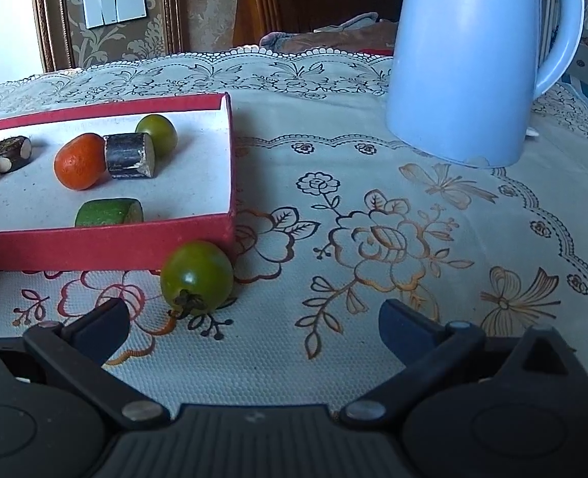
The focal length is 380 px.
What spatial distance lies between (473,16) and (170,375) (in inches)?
12.54

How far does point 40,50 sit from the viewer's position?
2.183ft

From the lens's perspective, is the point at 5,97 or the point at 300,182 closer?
the point at 300,182

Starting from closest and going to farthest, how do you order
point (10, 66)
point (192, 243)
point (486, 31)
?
point (192, 243) < point (486, 31) < point (10, 66)

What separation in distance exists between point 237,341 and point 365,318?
60mm

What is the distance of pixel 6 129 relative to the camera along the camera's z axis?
28.9 cm

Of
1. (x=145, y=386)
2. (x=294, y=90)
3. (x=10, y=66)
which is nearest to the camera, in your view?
(x=145, y=386)

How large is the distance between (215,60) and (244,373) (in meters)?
0.51

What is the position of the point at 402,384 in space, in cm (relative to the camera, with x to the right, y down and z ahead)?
(2.1, 2.8, 6.7)

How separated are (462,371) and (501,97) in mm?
282

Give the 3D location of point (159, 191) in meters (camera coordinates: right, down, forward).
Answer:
(-0.092, -0.032, 0.248)

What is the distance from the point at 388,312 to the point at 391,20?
1873 mm

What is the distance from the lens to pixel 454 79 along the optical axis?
0.28 m

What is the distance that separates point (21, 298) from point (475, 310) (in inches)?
9.51

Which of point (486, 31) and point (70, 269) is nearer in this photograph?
point (70, 269)

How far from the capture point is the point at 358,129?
34.5 cm

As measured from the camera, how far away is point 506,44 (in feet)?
0.81

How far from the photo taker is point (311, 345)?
6.44 inches

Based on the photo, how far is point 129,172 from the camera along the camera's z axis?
24.5 centimetres

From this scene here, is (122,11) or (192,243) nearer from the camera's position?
(192,243)

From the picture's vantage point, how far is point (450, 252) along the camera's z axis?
0.21 m

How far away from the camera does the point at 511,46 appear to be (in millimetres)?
247

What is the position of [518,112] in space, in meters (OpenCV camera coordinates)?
(0.204, -0.107, 0.284)
